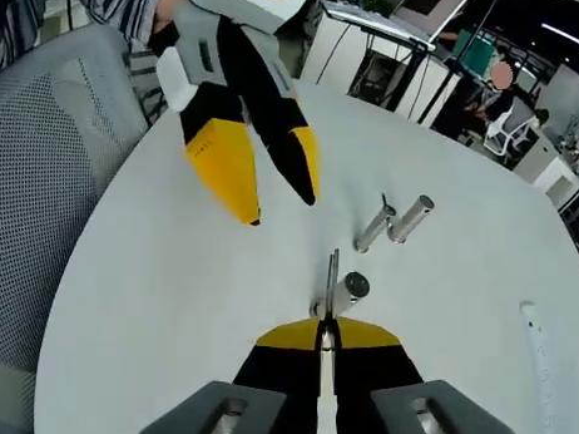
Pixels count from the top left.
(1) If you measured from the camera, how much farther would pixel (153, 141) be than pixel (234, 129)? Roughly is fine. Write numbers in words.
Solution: seven inches
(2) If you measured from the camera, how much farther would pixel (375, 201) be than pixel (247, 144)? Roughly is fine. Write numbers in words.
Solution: eight inches
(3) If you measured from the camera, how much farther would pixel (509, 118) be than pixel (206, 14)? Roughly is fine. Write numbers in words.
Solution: sixty-one inches
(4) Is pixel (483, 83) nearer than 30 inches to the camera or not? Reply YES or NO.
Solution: NO
